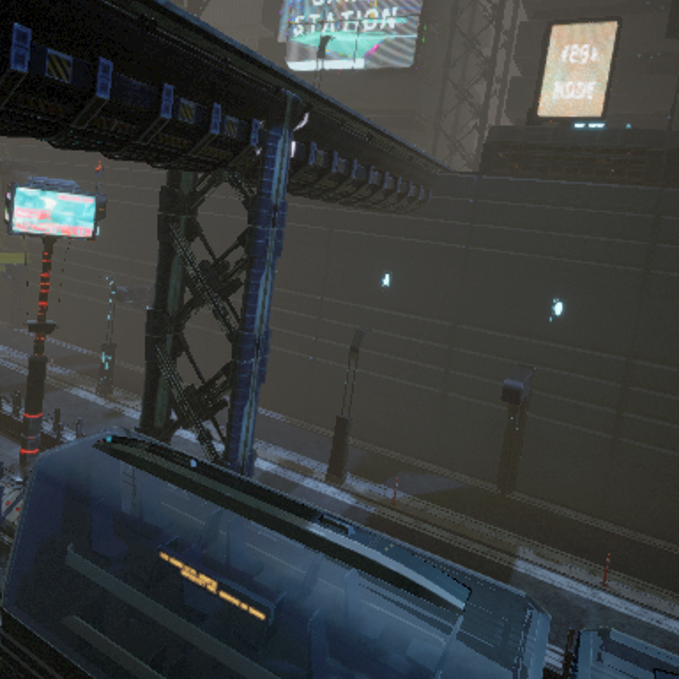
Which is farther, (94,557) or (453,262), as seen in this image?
(453,262)

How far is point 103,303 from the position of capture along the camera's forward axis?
31.6m

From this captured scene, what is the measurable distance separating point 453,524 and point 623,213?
1225cm

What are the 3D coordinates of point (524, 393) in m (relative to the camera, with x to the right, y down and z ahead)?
(6.04, 1.63, 20.70)

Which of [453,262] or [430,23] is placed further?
[430,23]

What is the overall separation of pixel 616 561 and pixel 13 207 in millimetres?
21475

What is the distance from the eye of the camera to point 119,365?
1211 inches

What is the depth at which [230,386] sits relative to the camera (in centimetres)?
1268

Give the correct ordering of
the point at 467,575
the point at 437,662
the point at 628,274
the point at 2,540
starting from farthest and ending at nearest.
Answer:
the point at 628,274 > the point at 467,575 > the point at 2,540 > the point at 437,662

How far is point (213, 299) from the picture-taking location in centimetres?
1272

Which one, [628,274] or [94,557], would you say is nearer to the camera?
[94,557]

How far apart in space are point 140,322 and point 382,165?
18.5 m

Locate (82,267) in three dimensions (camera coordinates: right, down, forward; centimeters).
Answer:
(-1558, -436, 3198)

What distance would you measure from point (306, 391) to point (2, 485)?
1468 cm

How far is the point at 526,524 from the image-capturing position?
21500 mm

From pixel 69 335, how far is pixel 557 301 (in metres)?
27.0

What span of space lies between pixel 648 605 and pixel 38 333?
19.3m

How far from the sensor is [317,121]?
12.7 m

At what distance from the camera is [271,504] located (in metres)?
8.61

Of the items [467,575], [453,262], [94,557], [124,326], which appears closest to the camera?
[94,557]

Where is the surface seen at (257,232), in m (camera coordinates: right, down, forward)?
(-1.81, -2.35, 11.88)

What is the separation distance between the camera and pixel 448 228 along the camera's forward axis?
23458 millimetres

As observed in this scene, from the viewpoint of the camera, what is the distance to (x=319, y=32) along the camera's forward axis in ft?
115
